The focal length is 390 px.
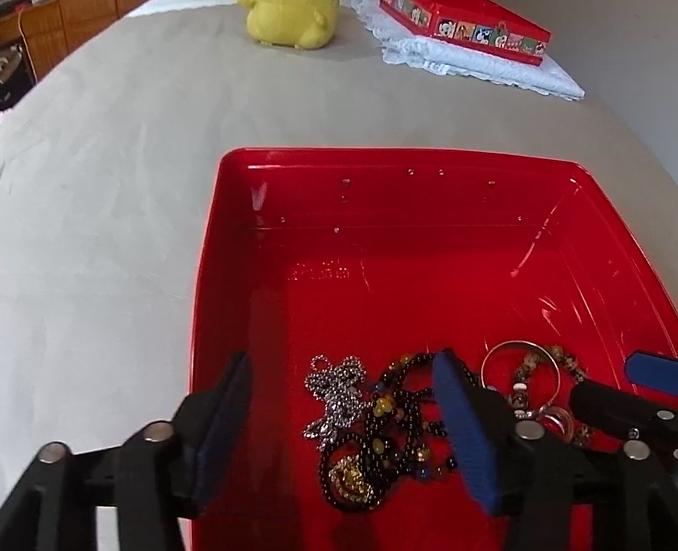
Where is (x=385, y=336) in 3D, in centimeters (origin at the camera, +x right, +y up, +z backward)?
(2.7, -3.5, -21.8)

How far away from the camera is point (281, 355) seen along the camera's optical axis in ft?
0.673

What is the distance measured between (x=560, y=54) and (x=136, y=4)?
2037mm

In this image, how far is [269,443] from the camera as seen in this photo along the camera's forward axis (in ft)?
0.574

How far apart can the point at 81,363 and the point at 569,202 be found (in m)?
0.345

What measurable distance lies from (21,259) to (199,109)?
0.745 feet

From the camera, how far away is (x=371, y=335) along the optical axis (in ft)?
0.716

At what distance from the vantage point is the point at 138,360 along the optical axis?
19.0 centimetres

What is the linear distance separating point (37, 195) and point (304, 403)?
289mm

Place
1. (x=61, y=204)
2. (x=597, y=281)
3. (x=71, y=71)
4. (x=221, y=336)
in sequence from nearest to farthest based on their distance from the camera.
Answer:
(x=221, y=336) < (x=597, y=281) < (x=61, y=204) < (x=71, y=71)

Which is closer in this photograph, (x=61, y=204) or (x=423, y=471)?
(x=423, y=471)

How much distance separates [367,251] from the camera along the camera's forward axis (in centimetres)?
25.4

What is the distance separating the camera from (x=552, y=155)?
368mm

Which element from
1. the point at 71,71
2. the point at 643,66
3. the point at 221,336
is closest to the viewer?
the point at 221,336

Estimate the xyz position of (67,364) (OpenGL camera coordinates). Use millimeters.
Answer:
(-159, -54, -181)

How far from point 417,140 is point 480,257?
0.146m

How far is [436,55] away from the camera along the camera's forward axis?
1.486ft

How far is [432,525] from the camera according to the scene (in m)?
0.156

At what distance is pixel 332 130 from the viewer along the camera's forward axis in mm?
340

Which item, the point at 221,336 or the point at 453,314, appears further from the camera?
the point at 453,314

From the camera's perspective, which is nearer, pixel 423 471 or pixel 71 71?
pixel 423 471

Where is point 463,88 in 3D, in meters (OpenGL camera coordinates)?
(0.164, 0.245, -0.444)

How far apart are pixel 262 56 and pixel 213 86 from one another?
0.111 meters
